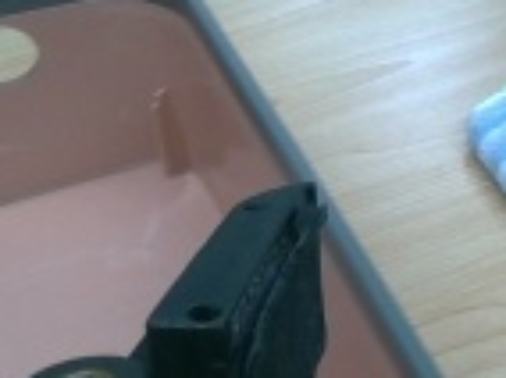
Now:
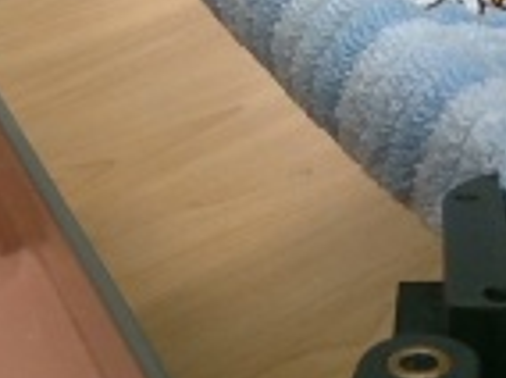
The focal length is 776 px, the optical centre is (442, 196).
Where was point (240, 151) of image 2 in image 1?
[406, 103]
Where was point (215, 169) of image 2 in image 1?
[381, 118]
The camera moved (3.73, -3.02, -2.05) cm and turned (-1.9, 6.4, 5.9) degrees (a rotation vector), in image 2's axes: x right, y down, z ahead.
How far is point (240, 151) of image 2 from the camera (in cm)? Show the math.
Same point in image 1: (406, 103)
Lens distortion: small
Without the rotation = (406, 103) rotated by (1.9, -6.4, -5.9) degrees = (307, 84)
Shift in x = 307 - 240 = 67 px
Pixels from centre = 307 - 442 = -135 px
Depth = (focal length × move right - pixels from centre × move ahead) / shift = (776 × 3.73 - (-135) × (-2.05)) / 67 = (2894.48 - 276.75) / 67 = 2617.73 / 67 = 39.1 cm
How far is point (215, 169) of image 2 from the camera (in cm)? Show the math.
Same point in image 1: (381, 118)
Lens distortion: small
Without the rotation = (381, 118) rotated by (1.9, -6.4, -5.9) degrees = (283, 102)
Shift in x = 283 - 215 = 68 px
Pixels from centre = 283 - 442 = -159 px
Depth = (focal length × move right - pixels from centre × move ahead) / shift = (776 × 3.73 - (-159) × (-2.05)) / 68 = (2894.48 - 325.95) / 68 = 2568.53 / 68 = 37.8 cm
